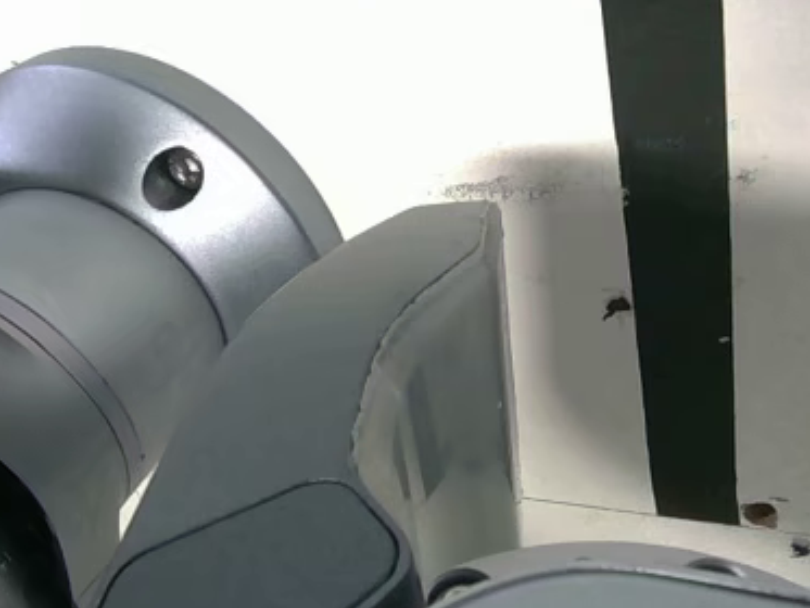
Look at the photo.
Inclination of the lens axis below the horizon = 46°
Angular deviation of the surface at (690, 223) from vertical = 89°
